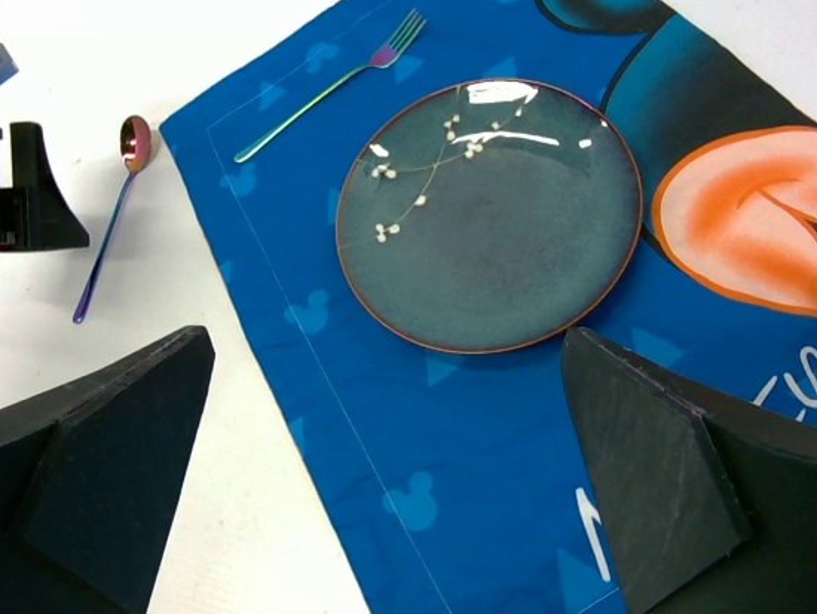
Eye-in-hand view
Operator: From this photo, how wide is the round dark teal plate at (487, 226)?
Robot: Roughly 21.2 centimetres.
Operator: Report the point-to-point distance between the round dark teal plate at (487, 226) and the spoon at (135, 131).
Robot: Roughly 36.1 centimetres.
Operator: How far from the camera would you say the fork at (389, 52) is?
Robot: Roughly 52.4 centimetres.
Operator: depth from camera for the round dark teal plate at (487, 226)
Robot: Roughly 42.2 centimetres.
